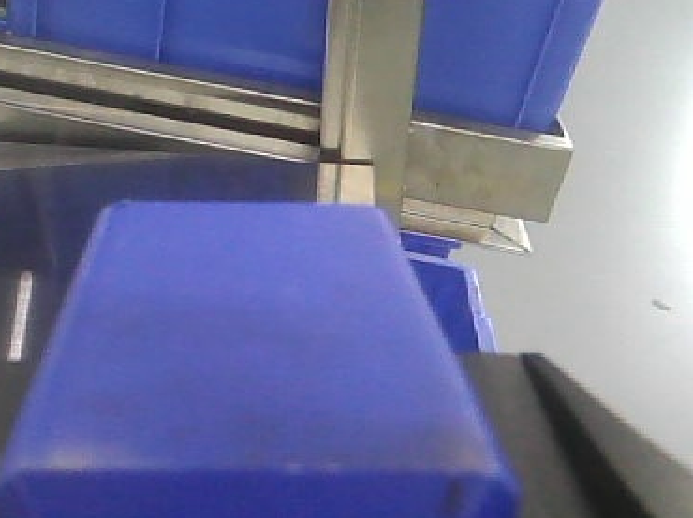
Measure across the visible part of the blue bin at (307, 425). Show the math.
Real size ≈ 3.8 cm
Opposite edges: (17, 425), (486, 425)
Size in pixels = 486 - 17 = 469 px
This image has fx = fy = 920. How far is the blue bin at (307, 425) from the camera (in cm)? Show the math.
Distance from the camera = focal length * real size / size in pixels = 920 * 3.8 / 469 = 7.5 cm
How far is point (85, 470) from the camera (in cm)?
7.0
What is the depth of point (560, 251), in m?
1.96
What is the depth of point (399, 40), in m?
0.63
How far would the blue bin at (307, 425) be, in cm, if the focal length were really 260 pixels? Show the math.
Distance from the camera = focal length * real size / size in pixels = 260 * 3.8 / 469 = 2.1 cm
